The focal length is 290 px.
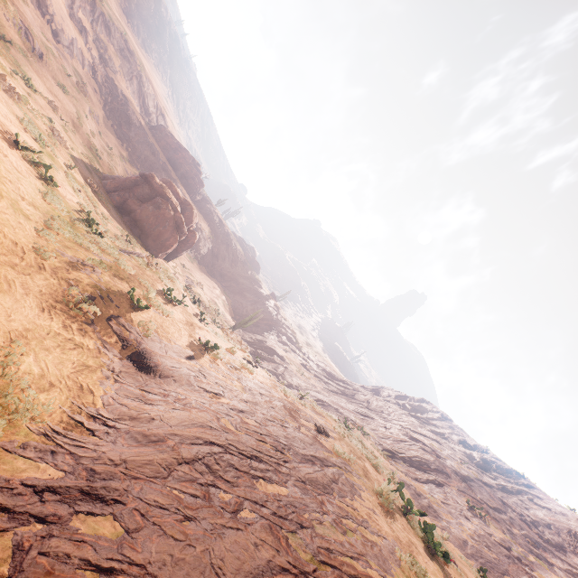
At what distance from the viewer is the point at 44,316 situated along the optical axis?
6.22m

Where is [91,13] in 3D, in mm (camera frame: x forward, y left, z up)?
(40344, 27547, 38390)

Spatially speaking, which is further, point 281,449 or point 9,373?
point 281,449

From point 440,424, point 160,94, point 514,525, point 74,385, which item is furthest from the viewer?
point 160,94

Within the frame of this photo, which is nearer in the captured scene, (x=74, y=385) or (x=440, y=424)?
(x=74, y=385)

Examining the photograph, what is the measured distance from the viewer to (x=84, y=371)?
607 cm

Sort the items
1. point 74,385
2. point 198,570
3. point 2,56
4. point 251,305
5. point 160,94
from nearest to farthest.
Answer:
point 198,570
point 74,385
point 2,56
point 251,305
point 160,94

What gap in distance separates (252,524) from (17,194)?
10415mm

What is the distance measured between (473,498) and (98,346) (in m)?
27.1

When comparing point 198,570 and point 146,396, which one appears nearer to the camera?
point 198,570

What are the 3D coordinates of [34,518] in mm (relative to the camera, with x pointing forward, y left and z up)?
(2941, 2588, -2339)

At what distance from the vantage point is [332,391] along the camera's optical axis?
43.0 metres

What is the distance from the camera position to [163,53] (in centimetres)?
7075

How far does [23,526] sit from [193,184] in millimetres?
55270

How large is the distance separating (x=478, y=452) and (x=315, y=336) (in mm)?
43918

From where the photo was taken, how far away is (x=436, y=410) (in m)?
49.2

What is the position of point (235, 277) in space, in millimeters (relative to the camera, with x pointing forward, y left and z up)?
(56781, 10558, 2218)

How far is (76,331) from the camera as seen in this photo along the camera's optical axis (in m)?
6.75

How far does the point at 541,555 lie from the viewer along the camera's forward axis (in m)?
18.9

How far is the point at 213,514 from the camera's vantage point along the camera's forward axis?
4059 millimetres

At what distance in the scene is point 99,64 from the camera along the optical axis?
40.1 m

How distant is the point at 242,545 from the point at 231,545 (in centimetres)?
16

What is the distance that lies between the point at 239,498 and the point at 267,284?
72108 millimetres
